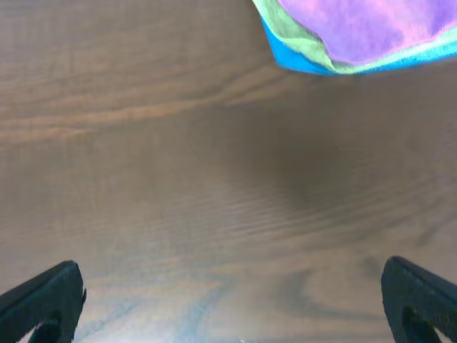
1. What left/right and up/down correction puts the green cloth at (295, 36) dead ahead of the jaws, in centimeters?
Right: 7.1cm / up: 6.5cm.
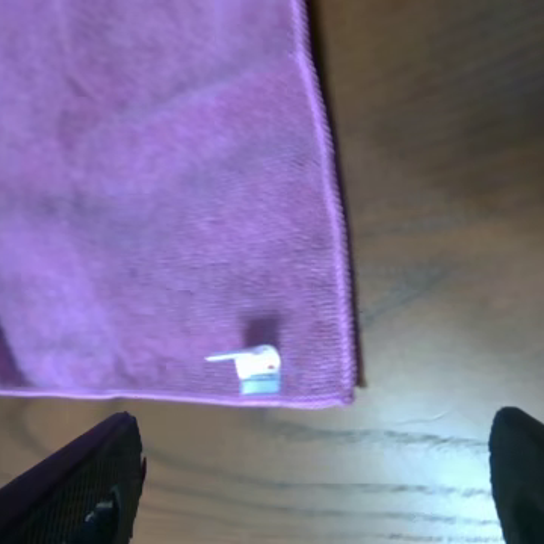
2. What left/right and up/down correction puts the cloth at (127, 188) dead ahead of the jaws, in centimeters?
Left: 9.0cm / up: 0.7cm.
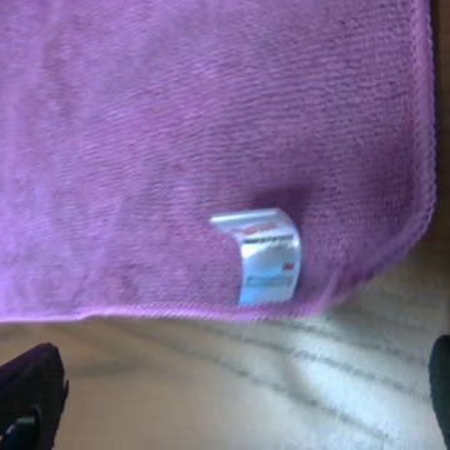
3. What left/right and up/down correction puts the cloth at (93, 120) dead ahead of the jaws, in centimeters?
Left: 5.9cm / up: 4.1cm.
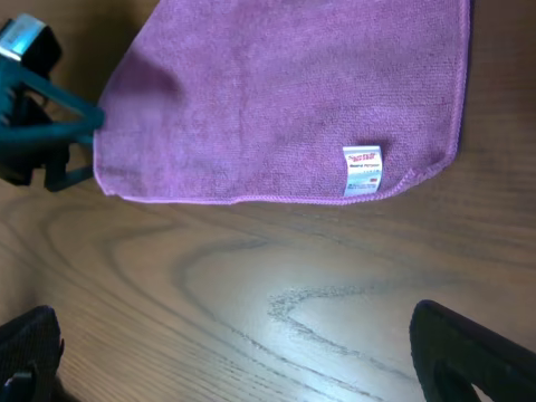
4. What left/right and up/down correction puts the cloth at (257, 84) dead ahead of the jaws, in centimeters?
Right: 2.1cm / up: 3.7cm.
